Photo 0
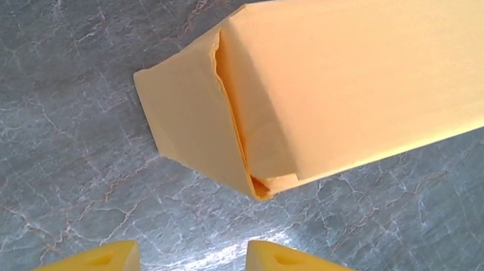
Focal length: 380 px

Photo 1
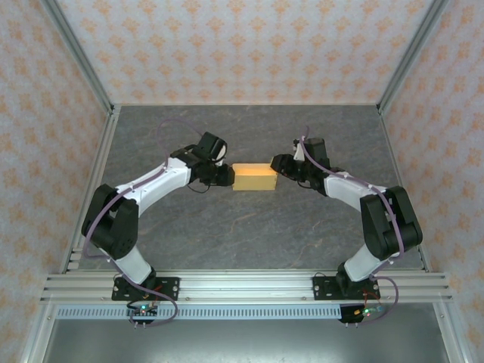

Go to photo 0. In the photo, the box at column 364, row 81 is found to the right of the gripper.
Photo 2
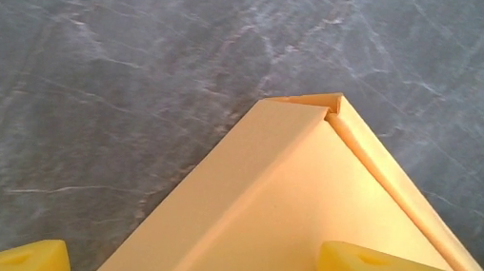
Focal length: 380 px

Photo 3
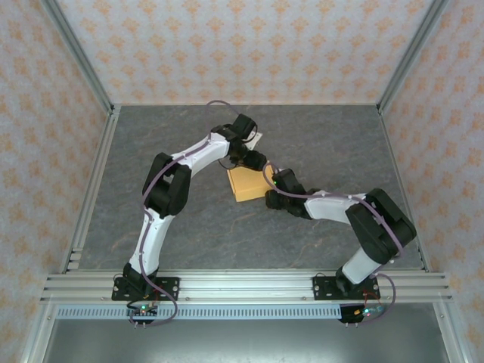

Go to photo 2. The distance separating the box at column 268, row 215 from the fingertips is two centimetres.
